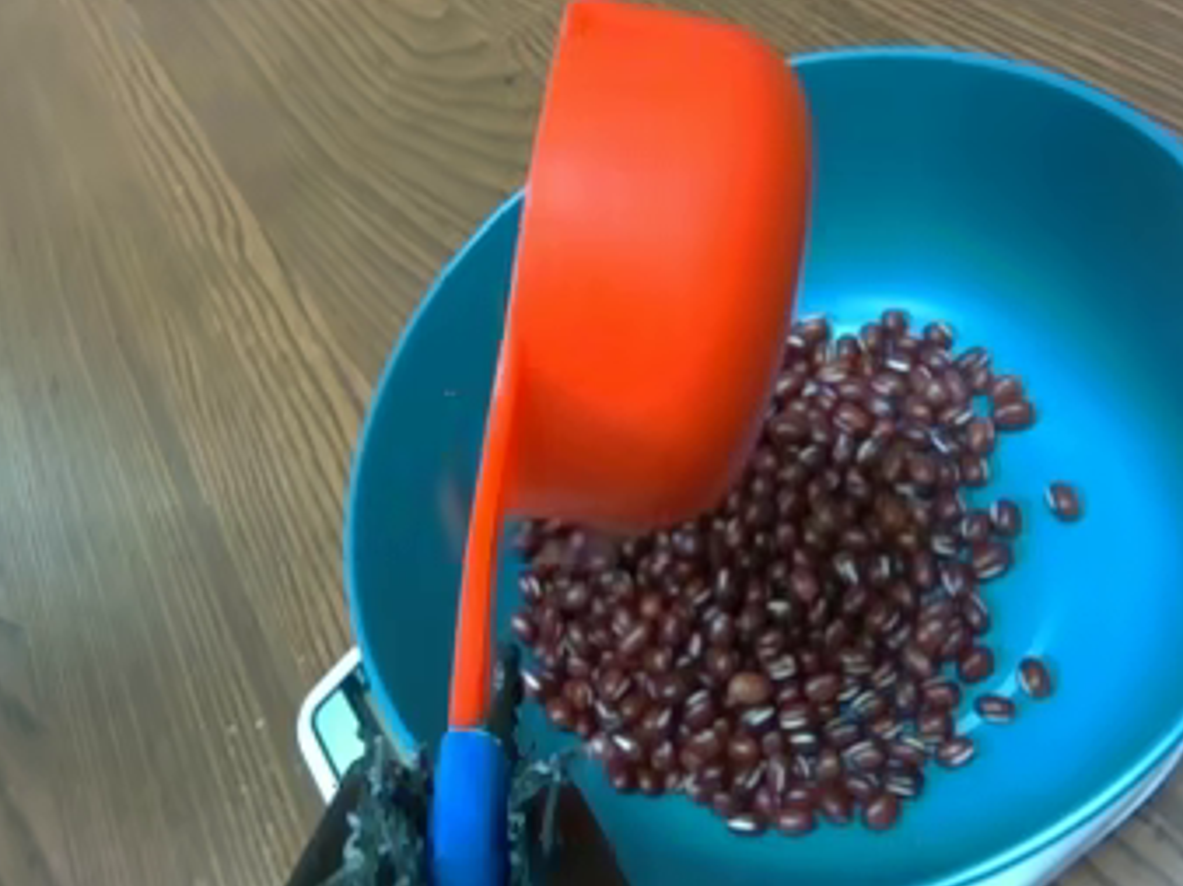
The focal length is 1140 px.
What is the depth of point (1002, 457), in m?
0.238
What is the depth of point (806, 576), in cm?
23.1
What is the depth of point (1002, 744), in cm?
21.0
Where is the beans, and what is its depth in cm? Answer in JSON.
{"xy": [789, 621], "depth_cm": 22.9}
